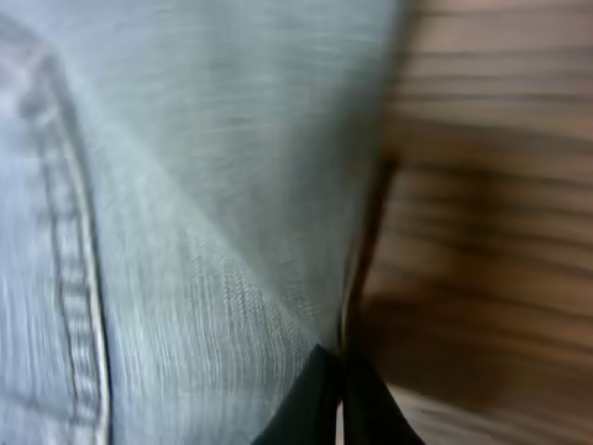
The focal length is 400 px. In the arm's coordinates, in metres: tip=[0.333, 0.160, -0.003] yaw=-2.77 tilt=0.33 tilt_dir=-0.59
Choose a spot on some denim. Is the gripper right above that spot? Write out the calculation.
Denim: pixel (162, 135)
Going straight down, the gripper lands at: (346, 347)
Error right in the picture: about -0.053 m
Error up in the picture: about 0.056 m
Picture right, in the arm's axes = (cos(yaw), sin(yaw)) = (cos(-2.77), sin(-2.77)) = (-0.932, -0.363)
Picture up, in the arm's axes = (-sin(yaw), cos(yaw)) = (0.363, -0.932)
Move = error right * picture right + error up * picture up = -0.053 * (-0.932, -0.363) + 0.056 * (0.363, -0.932) = (0.070, -0.033) m
Goal = tip + move = (0.333, 0.160) + (0.070, -0.033) = (0.403, 0.127) m
Distance to move = sqrt(0.070^2 + (-0.033)^2) = 0.077 m
Lined up (within 0.02 m)? 0.077 >= 0.02, so no
